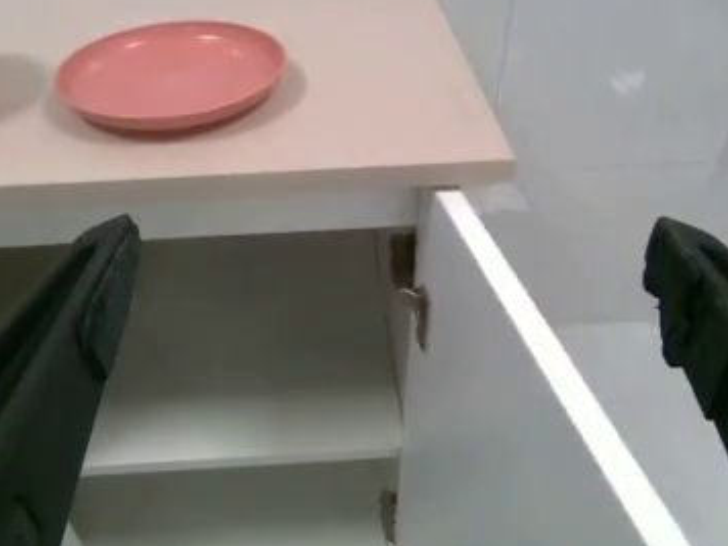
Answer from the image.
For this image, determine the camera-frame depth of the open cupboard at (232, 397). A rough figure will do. 72 centimetres
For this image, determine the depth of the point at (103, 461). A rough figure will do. 67 centimetres
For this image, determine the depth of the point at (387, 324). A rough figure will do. 79 centimetres
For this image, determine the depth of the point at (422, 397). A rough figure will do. 55 centimetres
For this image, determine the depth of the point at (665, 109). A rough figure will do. 110 centimetres
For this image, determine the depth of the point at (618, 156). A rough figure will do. 116 centimetres
